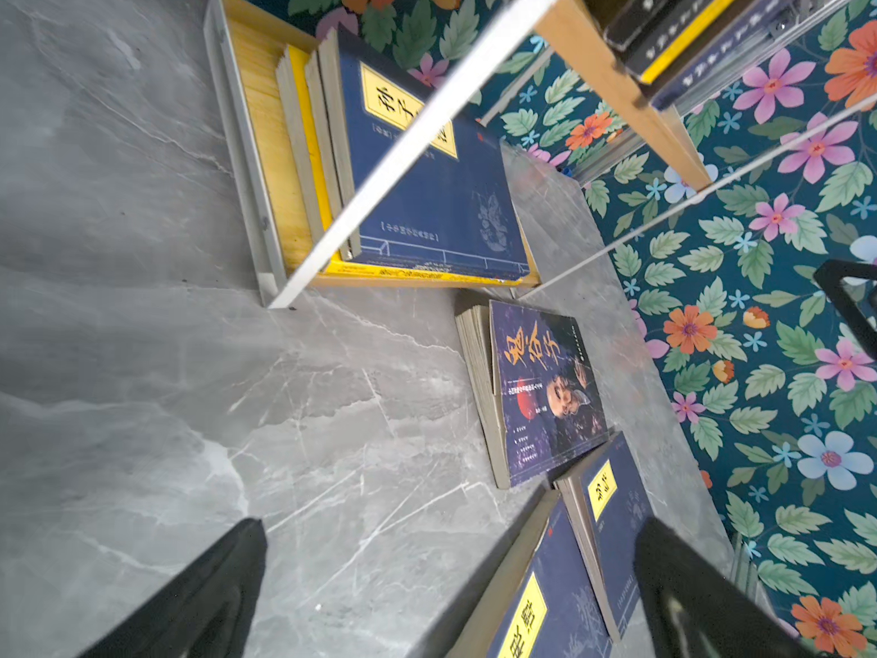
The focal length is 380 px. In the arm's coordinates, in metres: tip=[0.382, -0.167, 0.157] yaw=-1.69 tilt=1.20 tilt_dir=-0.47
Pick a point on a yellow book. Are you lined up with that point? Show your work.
Yellow book: pixel (307, 148)
Where the gripper would land, going straight down: (252, 574)
Offset right in the picture ≈ -0.046 m, ignoring height (the point only appears right of the landing spot because of the viewpoint)
Offset up in the picture ≈ 0.204 m
Picture right, in the arm's axes = (cos(yaw), sin(yaw)) = (cos(-1.69), sin(-1.69)) = (-0.119, -0.993)
Picture up, in the arm's axes = (-sin(yaw), cos(yaw)) = (0.993, -0.119)
Move = offset right · picture right + offset up · picture up = -0.046 · (-0.119, -0.993) + 0.204 · (0.993, -0.119) = (0.208, 0.021) m
Target = tip + move = (0.382, -0.167) + (0.208, 0.021) = (0.590, -0.146) m
Distance to move = √(0.208² + 0.021²) = 0.209 m
Lined up (within 0.02 m)? 0.209 ≥ 0.02, so no
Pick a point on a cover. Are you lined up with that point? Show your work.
Cover: pixel (555, 420)
Where the gripper would land, going straight down: (252, 574)
Offset right in the picture ≈ 0.256 m
Offset up in the picture ≈ 0.130 m
Picture right, in the arm's axes = (cos(yaw), sin(yaw)) = (cos(-1.69), sin(-1.69)) = (-0.119, -0.993)
Picture up, in the arm's axes = (-sin(yaw), cos(yaw)) = (0.993, -0.119)
Move = offset right · picture right + offset up · picture up = 0.256 · (-0.119, -0.993) + 0.130 · (0.993, -0.119) = (0.099, -0.270) m
Target = tip + move = (0.382, -0.167) + (0.099, -0.270) = (0.481, -0.437) m
Distance to move = √(0.099² + (-0.270)²) = 0.288 m
Lined up (within 0.02 m)? 0.288 ≥ 0.02, so no
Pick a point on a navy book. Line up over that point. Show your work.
Navy book: pixel (442, 223)
Where the gripper would land, going straight down: (252, 574)
Offset right in the picture ≈ 0.047 m
Offset up in the picture ≈ 0.195 m
Picture right, in the arm's axes = (cos(yaw), sin(yaw)) = (cos(-1.69), sin(-1.69)) = (-0.119, -0.993)
Picture up, in the arm's axes = (-sin(yaw), cos(yaw)) = (0.993, -0.119)
Move = offset right · picture right + offset up · picture up = 0.047 · (-0.119, -0.993) + 0.195 · (0.993, -0.119) = (0.188, -0.070) m
Target = tip + move = (0.382, -0.167) + (0.188, -0.070) = (0.570, -0.237) m
Distance to move = √(0.188² + (-0.070)²) = 0.201 m
Lined up to begin with (within 0.02 m)? 0.201 ≥ 0.02, so no
